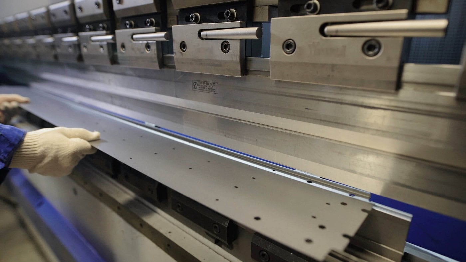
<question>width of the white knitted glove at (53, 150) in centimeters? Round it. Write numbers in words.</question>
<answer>nine centimetres</answer>
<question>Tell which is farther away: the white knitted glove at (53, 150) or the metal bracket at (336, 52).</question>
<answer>the white knitted glove</answer>
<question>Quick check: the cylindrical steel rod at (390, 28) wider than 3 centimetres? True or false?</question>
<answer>false</answer>
